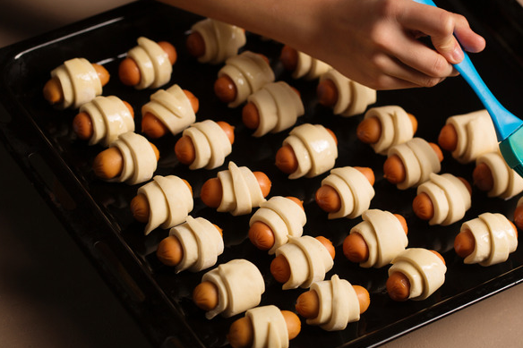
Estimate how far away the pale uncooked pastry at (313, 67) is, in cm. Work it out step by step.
Opposite edges: (295, 68), (331, 68)
Actual size ≈ 2.8 cm
Size in the image = 331 - 295 = 36 px
Focal length ≈ 1490 px
Distance = focal length * actual size / size in the image = 1490 * 2.8 / 36 = 115.9 cm
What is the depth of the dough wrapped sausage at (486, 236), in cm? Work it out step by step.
Opposite edges: (460, 233), (517, 233)
Actual size ≈ 4.0 cm
Size in the image = 517 - 460 = 57 px
Distance = focal length * actual size / size in the image = 1490 * 4.0 / 57 = 104.6 cm
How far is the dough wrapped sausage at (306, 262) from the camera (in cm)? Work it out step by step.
Opposite edges: (271, 263), (333, 263)
Actual size ≈ 4.3 cm
Size in the image = 333 - 271 = 62 px
Distance = focal length * actual size / size in the image = 1490 * 4.3 / 62 = 103.3 cm
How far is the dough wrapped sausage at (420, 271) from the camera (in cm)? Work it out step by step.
Opposite edges: (387, 271), (446, 271)
Actual size ≈ 4.0 cm
Size in the image = 446 - 387 = 59 px
Distance = focal length * actual size / size in the image = 1490 * 4.0 / 59 = 101.0 cm
